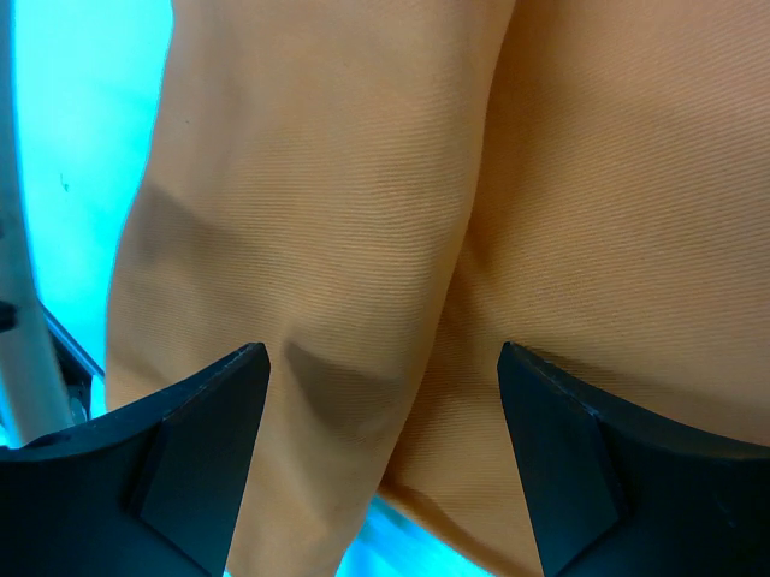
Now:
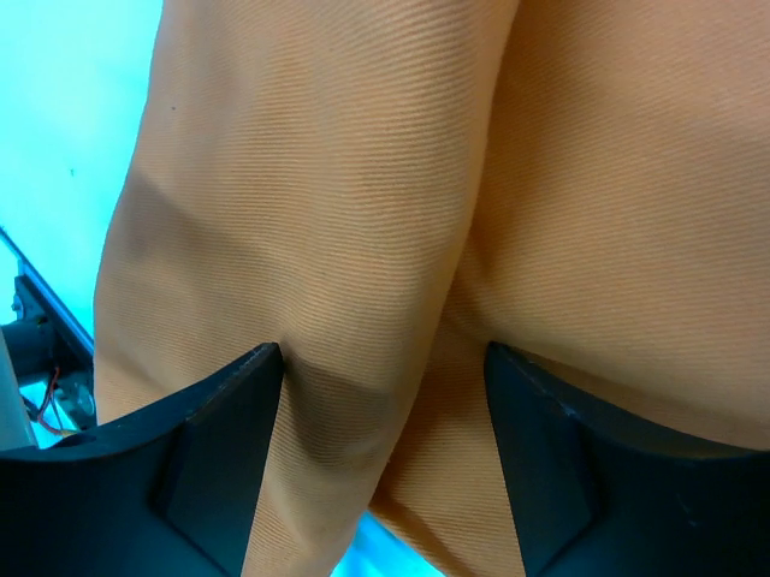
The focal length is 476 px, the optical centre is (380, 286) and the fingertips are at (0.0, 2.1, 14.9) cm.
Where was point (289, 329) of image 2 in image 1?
[295, 322]
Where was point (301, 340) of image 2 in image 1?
[309, 330]
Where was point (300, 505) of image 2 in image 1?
[314, 485]
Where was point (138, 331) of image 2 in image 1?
[150, 331]
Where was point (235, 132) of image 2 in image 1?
[248, 142]
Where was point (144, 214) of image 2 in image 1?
[157, 221]
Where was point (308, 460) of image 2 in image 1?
[321, 443]
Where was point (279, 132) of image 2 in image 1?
[293, 140]
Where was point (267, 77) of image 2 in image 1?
[282, 92]
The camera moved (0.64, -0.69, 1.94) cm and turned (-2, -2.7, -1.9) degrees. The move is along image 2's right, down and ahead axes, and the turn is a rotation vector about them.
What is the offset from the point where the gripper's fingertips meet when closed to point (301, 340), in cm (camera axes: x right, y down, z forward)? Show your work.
Match in image 1: (309, 330)
Lens distortion: small
Corrected for the turn = (309, 330) rotated by (2, 2.7, 1.9) degrees = (331, 311)
Parallax in x = 331 − 301 = 30 px
Pixels from centre = 331 − 380 = -49 px
Depth = (focal length × move right − pixels from centre × move ahead) ÷ parallax = (476 × 0.64 − (-49) × 1.94) ÷ 30 = (304.64 − (-95.06)) ÷ 30 = 399.7 ÷ 30 = 13.3 cm
Right of the camera = (x − centre x) × depth ÷ focal length = (301 − 380) × 13.3 ÷ 476 = -2.2 cm
Down from the camera = (y − centre y) × depth ÷ focal length = (340 − 286) × 13.3 ÷ 476 = 1.5 cm
From the fingertips = (right, down, depth) − fingertips = (-2.2, 1.5, 13.3) − (0.0, 2.1, 14.9) = (-2.2, -0.6, -1.6) cm
Between the fingers? maybe
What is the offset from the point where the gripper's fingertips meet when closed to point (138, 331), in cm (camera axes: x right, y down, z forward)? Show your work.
Match in image 1: (150, 331)
Lens distortion: small
Corrected for the turn = (150, 331) rotated by (2, 2.7, 1.9) degrees = (177, 306)
Parallax in x = 177 − 138 = 39 px
Pixels from centre = 177 − 380 = -203 px
Depth = (focal length × move right − pixels from centre × move ahead) ÷ parallax = (476 × 0.64 − (-203) × 1.94) ÷ 39 = (304.64 − (-393.82)) ÷ 39 = 698.46 ÷ 39 = 17.9 cm
Right of the camera = (x − centre x) × depth ÷ focal length = (138 − 380) × 17.9 ÷ 476 = -9.1 cm
Down from the camera = (y − centre y) × depth ÷ focal length = (331 − 286) × 17.9 ÷ 476 = 1.7 cm
From the fingertips = (right, down, depth) − fingertips = (-9.1, 1.7, 17.9) − (0.0, 2.1, 14.9) = (-9.1, -0.4, 3.0) cm
Between the fingers? no
